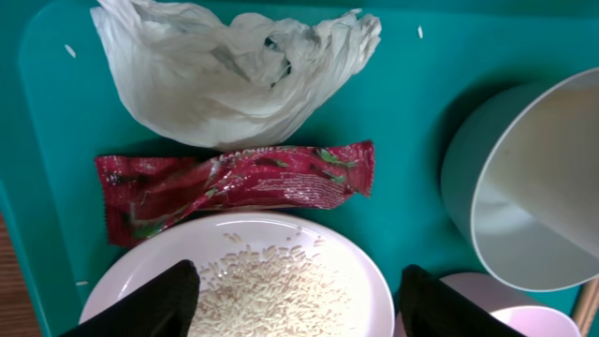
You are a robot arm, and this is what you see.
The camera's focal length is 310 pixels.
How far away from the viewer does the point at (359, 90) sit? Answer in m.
0.166 meters

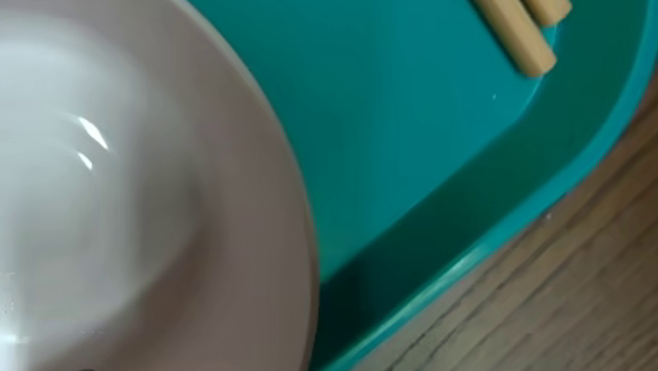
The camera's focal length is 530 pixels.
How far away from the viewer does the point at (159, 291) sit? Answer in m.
0.121 meters

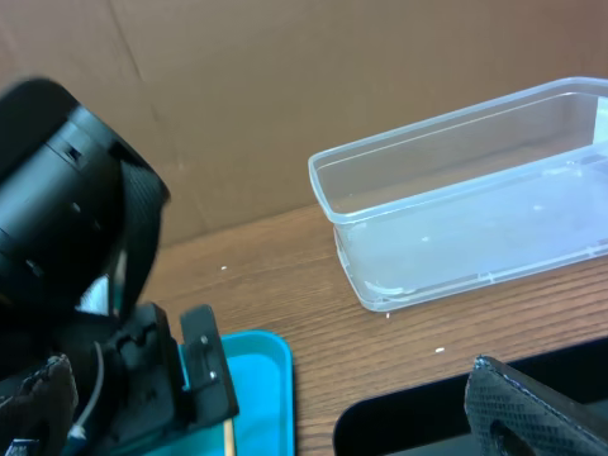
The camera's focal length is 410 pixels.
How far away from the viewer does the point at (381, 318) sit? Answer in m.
0.379 meters

